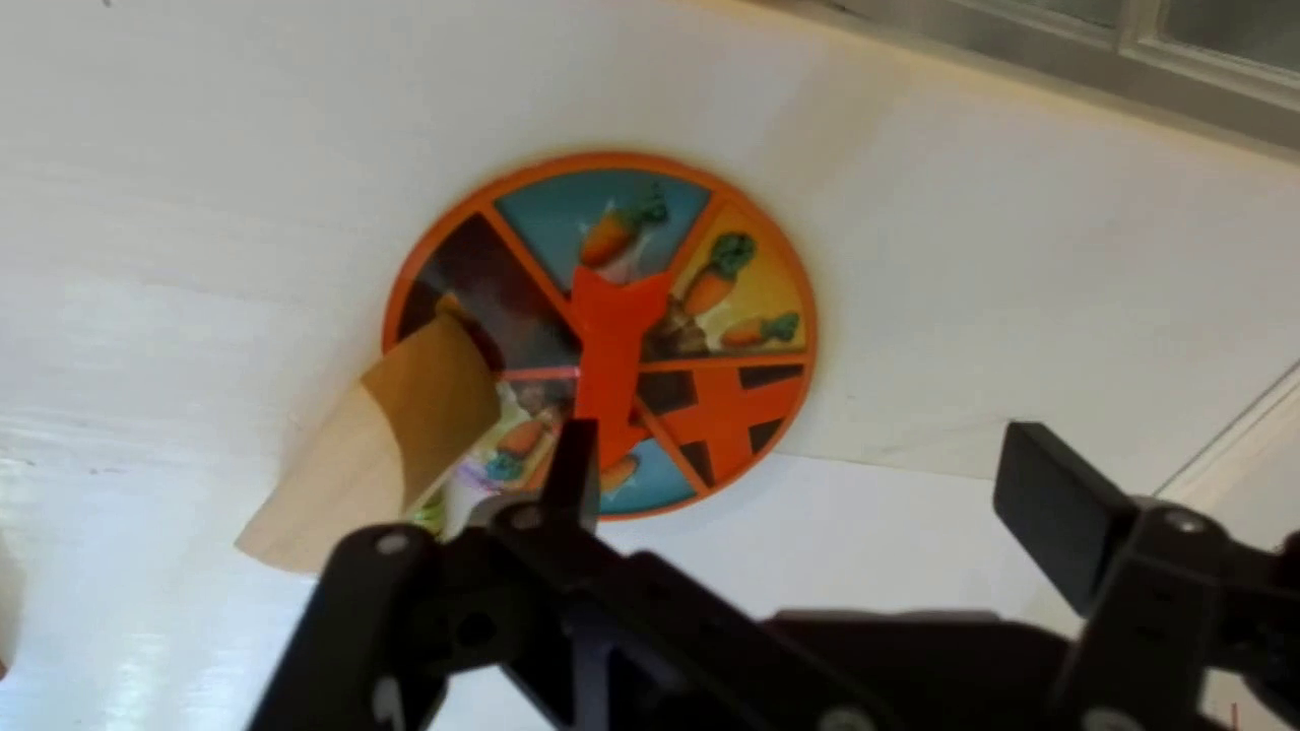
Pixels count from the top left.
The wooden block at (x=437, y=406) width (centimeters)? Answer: 2.6 cm
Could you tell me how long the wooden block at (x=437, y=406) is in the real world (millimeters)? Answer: 63 mm
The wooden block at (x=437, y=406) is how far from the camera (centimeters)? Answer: 15.1 cm
